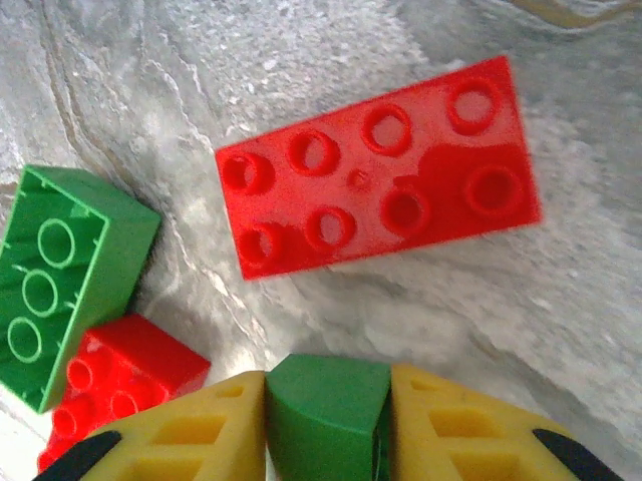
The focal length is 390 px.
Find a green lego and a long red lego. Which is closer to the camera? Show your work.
Green lego: pixel (78, 235), depth ≈ 10.3 cm
Long red lego: pixel (422, 164), depth ≈ 7.6 cm
Depths: 7.6 < 10.3
Closer to the camera: long red lego
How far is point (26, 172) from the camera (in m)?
0.103
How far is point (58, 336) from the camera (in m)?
0.112
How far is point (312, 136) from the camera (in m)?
0.082
